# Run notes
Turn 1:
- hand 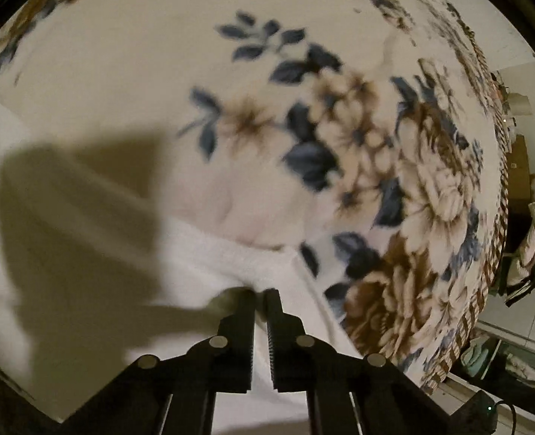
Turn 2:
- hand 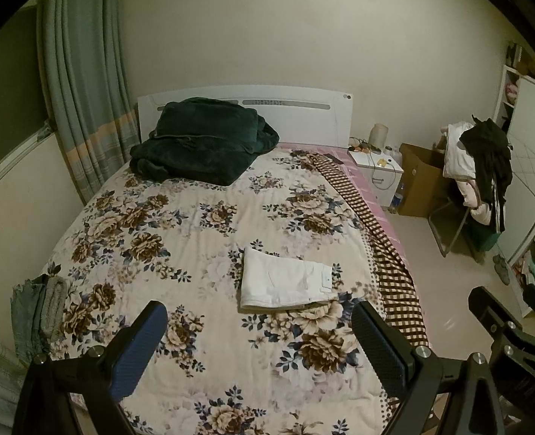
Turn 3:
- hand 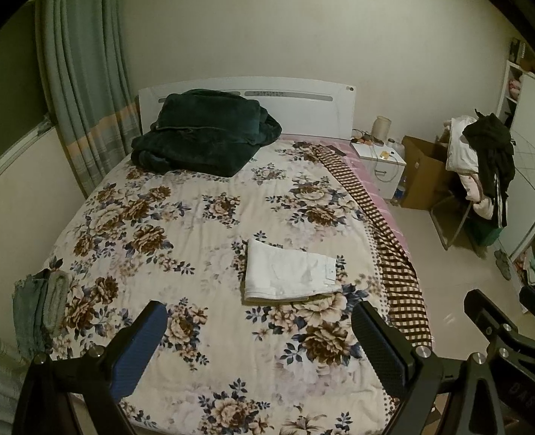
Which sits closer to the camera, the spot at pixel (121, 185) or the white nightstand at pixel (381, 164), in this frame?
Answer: the spot at pixel (121, 185)
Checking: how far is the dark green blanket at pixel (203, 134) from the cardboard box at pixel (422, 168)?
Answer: 68.0 inches
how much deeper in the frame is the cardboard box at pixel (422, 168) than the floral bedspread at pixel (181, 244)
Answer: 28.4 inches
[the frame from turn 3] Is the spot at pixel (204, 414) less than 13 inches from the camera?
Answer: nope
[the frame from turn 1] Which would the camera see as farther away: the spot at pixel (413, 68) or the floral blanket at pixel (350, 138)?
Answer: the spot at pixel (413, 68)
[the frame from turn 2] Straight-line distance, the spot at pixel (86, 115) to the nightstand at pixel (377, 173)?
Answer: 85.6 inches
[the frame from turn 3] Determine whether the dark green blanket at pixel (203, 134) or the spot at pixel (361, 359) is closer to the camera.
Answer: the spot at pixel (361, 359)
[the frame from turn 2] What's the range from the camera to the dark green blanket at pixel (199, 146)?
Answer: 51.3 inches
